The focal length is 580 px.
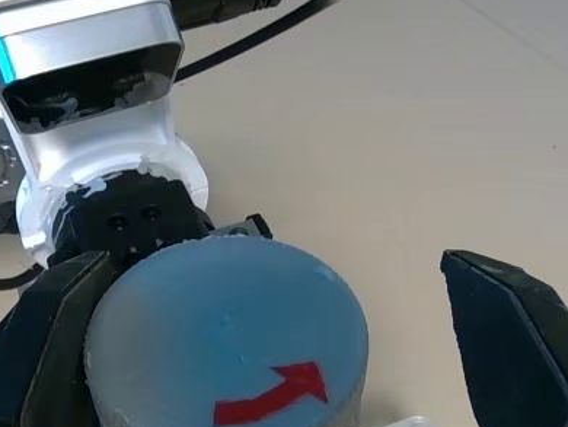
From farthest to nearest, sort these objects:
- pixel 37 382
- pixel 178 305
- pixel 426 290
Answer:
pixel 426 290, pixel 178 305, pixel 37 382

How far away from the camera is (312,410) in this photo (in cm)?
9.2

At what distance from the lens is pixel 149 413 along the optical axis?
0.290 feet

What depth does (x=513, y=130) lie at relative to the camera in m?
0.49

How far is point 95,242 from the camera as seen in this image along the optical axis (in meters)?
0.17

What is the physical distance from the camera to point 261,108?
50.9 cm

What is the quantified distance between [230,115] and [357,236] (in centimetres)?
17.7

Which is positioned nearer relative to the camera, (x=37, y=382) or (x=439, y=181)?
(x=37, y=382)

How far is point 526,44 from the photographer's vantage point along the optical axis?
0.61 m

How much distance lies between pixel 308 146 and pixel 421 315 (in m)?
0.18

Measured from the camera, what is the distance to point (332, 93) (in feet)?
1.74

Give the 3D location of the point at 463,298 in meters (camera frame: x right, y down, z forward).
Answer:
(0.035, 0.017, 0.116)

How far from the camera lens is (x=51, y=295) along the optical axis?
0.10m

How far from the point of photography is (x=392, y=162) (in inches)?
17.73

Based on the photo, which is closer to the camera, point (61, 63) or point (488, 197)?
point (61, 63)

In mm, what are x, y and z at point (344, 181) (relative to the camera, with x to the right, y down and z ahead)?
(44, -23, 431)

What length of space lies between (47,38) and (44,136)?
1.58 inches

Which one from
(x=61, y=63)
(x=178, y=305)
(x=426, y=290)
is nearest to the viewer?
(x=178, y=305)

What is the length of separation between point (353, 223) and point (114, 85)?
0.832 ft

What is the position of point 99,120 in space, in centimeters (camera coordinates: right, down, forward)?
(-5.8, -2.9, 17.7)

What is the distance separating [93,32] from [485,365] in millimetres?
124

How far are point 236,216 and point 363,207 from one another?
0.291ft

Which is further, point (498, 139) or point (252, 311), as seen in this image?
point (498, 139)
